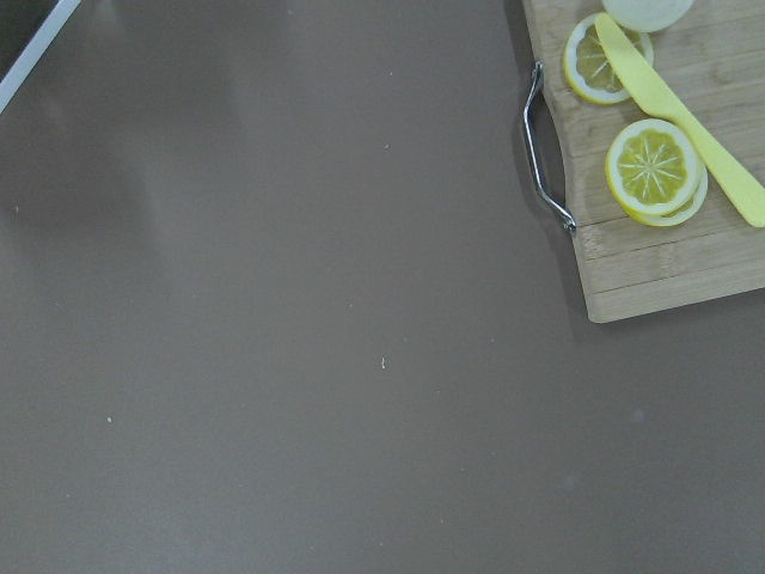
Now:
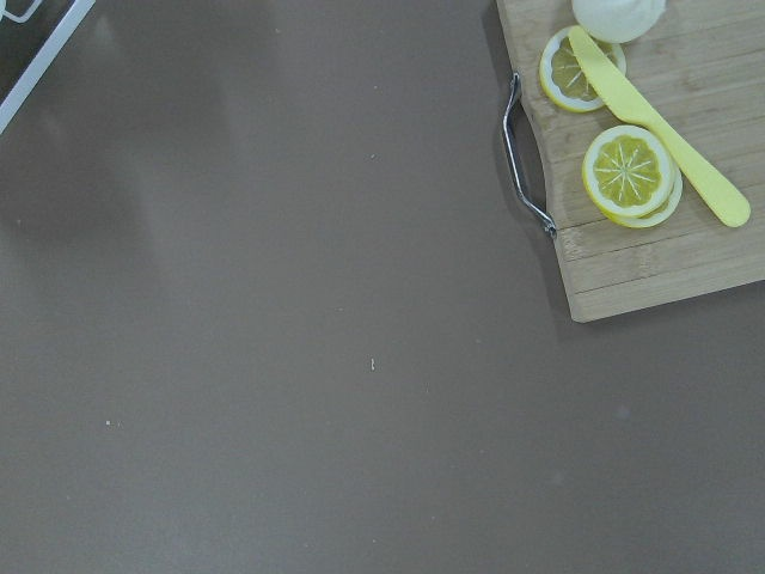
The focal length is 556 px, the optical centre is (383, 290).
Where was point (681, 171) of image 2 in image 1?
[707, 168]
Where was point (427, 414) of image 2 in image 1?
[438, 414]
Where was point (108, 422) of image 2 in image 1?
[109, 419]
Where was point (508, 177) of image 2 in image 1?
[527, 171]
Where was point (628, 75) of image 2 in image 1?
[655, 66]
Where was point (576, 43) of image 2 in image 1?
[603, 31]
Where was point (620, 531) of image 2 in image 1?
[633, 536]
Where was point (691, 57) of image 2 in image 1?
[720, 49]
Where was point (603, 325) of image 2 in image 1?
[621, 326]
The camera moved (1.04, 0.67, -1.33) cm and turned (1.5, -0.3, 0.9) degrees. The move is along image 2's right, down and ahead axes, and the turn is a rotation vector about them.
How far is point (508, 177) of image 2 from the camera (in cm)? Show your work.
Match in image 1: (527, 171)
Lens distortion: small
Corrected for the turn = (527, 171) rotated by (-1.5, 0.3, -0.9) degrees = (528, 184)
Shift in x = 528 - 508 = 20 px
Pixels from centre = 528 - 383 = 145 px
Depth = (focal length * move right - pixels from centre * move ahead) / shift = (556 * 1.04 - 145 * (-1.33)) / 20 = (578.24 - (-192.85)) / 20 = 771.09 / 20 = 38.6 cm
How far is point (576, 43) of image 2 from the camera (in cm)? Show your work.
Match in image 1: (603, 31)
Lens distortion: small
Corrected for the turn = (603, 31) rotated by (-1.5, 0.3, -0.9) degrees = (600, 45)
Shift in x = 600 - 576 = 24 px
Pixels from centre = 600 - 383 = 217 px
Depth = (focal length * move right - pixels from centre * move ahead) / shift = (556 * 1.04 - 217 * (-1.33)) / 24 = (578.24 - (-288.61)) / 24 = 866.85 / 24 = 36.1 cm
